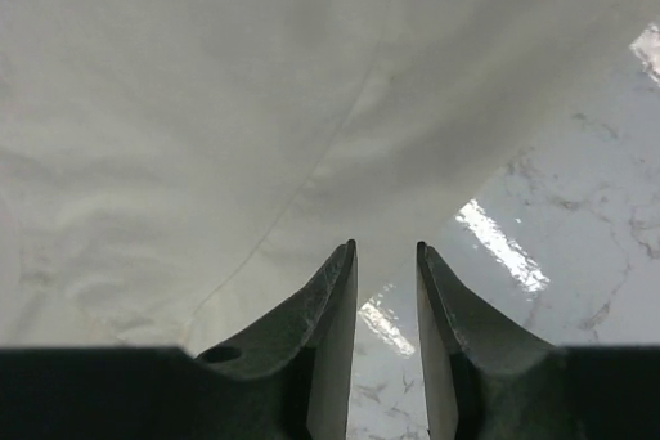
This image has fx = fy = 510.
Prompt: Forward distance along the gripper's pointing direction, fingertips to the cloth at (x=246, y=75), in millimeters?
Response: Around 77 mm forward.

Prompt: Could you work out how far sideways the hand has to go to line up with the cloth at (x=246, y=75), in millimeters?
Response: Approximately 53 mm left.

